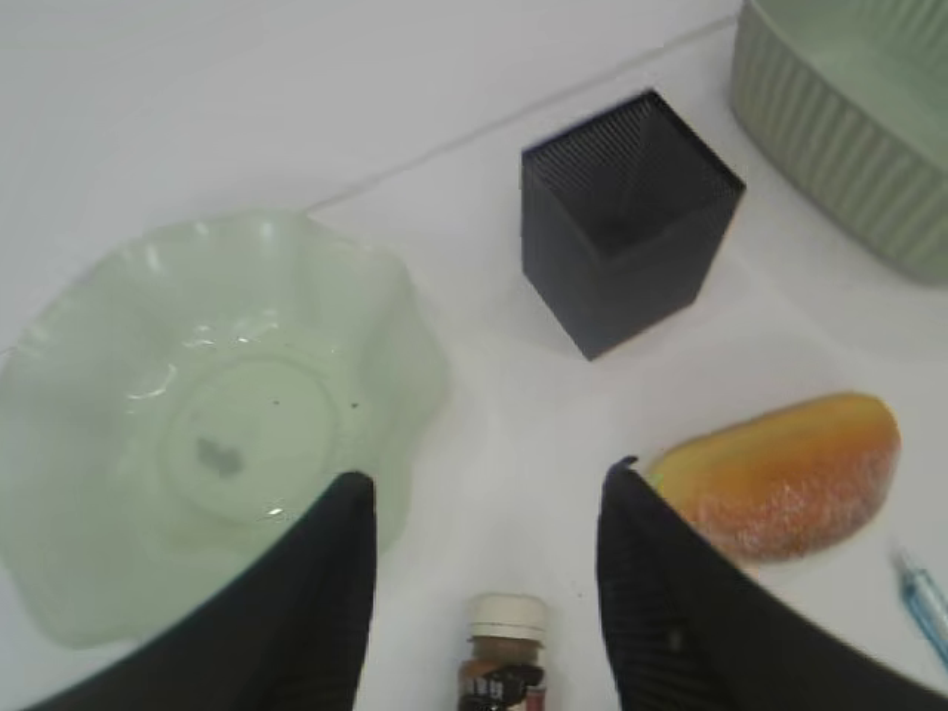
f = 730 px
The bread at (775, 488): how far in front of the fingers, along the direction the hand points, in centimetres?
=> 15.6 cm
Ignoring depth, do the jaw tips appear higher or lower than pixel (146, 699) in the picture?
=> higher
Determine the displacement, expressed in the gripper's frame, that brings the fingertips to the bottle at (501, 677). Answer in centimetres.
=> right by 0.7 cm, down by 15.9 cm, forward by 12.0 cm
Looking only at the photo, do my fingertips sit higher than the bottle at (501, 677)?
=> yes
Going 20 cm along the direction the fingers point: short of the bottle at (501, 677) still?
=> no
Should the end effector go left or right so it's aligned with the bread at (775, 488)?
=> right
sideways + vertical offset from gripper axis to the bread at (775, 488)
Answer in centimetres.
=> right by 12.0 cm, down by 9.5 cm
